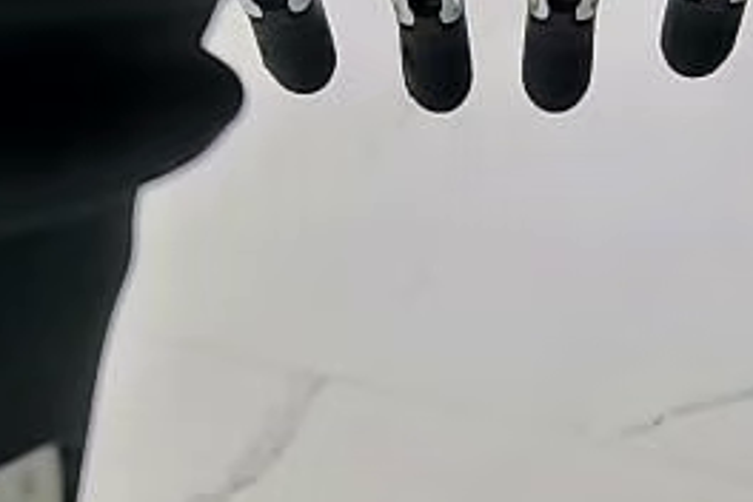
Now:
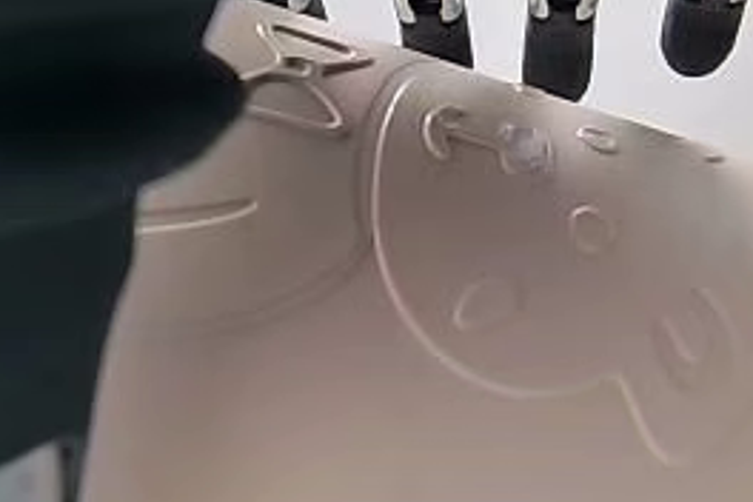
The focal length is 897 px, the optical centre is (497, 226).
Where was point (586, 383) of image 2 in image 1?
moved
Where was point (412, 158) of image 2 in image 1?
moved
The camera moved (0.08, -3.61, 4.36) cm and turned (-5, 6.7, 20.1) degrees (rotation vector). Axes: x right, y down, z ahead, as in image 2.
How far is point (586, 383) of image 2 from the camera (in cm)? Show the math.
Same point in image 1: it moved, so can't triangulate
Depth ≈ 8.5 cm
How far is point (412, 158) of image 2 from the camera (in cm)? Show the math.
Same point in image 1: it moved, so can't triangulate
Depth ≈ 9.0 cm
